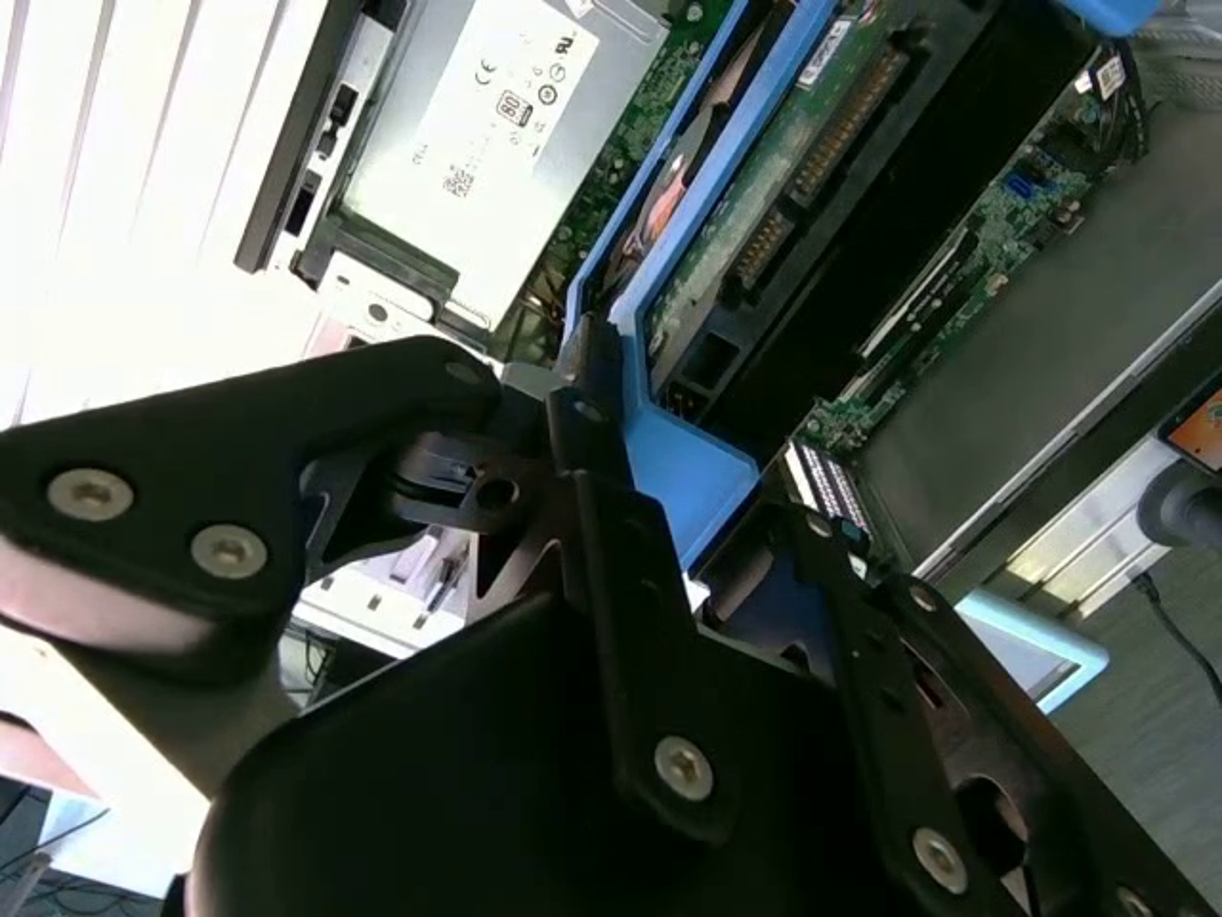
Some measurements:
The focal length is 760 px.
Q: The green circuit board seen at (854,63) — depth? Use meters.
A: 0.118 m
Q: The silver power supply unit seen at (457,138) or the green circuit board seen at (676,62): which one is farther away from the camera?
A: the green circuit board
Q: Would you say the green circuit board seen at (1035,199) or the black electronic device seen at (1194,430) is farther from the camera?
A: the black electronic device
